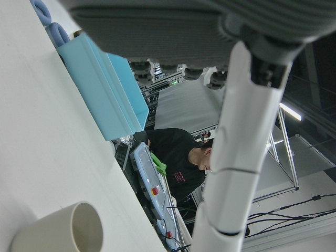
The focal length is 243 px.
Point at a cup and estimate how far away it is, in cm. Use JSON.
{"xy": [63, 231], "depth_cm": 30.1}
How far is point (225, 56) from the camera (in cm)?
8.9
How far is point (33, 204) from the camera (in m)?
0.392
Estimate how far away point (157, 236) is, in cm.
88.1
